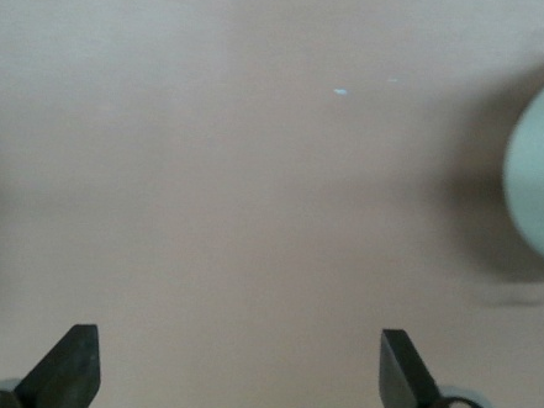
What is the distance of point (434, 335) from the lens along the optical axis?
0.593 metres

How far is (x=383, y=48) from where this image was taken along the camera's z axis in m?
0.496

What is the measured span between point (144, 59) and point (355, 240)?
310 mm

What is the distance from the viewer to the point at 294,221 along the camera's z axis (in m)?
0.553

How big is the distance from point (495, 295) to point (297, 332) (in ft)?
0.788

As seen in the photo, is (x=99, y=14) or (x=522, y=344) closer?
(x=99, y=14)

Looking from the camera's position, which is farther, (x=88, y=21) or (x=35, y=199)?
(x=35, y=199)

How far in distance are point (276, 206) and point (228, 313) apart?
0.486ft

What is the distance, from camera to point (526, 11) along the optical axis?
48.3cm

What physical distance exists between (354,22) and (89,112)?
0.992 ft

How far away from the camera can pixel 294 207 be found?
1.798 ft

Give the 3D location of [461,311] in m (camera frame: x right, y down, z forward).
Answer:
(0.229, 0.129, 0.583)

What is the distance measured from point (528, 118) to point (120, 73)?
0.427 meters

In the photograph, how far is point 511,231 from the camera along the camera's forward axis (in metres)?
0.553

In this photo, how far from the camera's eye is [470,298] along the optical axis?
0.578 meters

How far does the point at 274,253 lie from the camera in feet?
1.853

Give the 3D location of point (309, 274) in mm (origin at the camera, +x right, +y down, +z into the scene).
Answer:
(44, 82, 572)

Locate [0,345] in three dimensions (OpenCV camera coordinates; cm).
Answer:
(-34.0, 17.7, 60.5)

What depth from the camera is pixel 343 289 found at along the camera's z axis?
0.577 m

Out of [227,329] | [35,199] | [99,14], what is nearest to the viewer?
[99,14]

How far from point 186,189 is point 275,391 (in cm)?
28.4

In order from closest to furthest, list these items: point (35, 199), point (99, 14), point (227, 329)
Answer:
point (99, 14) < point (35, 199) < point (227, 329)
